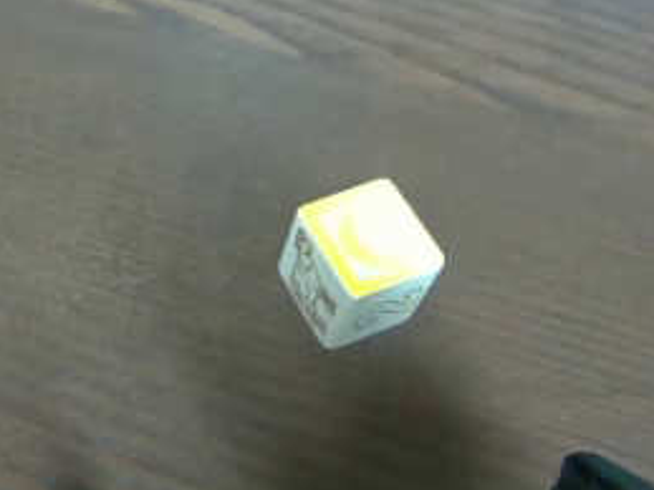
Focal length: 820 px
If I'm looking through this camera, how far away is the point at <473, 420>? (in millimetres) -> 231 mm
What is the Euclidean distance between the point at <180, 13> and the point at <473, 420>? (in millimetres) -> 171 mm
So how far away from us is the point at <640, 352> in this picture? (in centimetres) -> 25.7 cm
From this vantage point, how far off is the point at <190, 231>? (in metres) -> 0.242 m
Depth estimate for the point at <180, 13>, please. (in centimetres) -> 29.3 cm
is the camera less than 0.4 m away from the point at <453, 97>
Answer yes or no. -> yes
